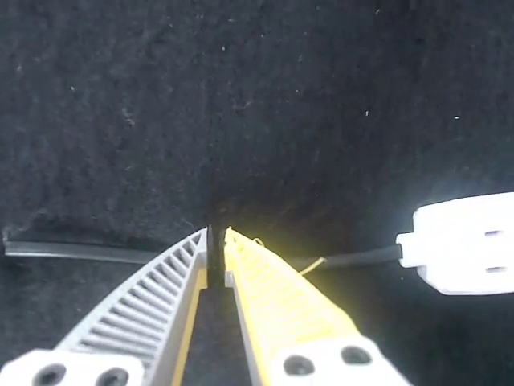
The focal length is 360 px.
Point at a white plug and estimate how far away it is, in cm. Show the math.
Position in the image: (459, 245)
Edges: (454, 199), (454, 294)
Span in pixels = 294 - 199 = 95 px
True span ~ 3.1 cm
Depth = focal length * true span / span in pixels = 360 * 3.1 / 95 = 11.7 cm
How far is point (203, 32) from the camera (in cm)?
12.5
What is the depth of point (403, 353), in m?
0.13
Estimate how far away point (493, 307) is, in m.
0.14
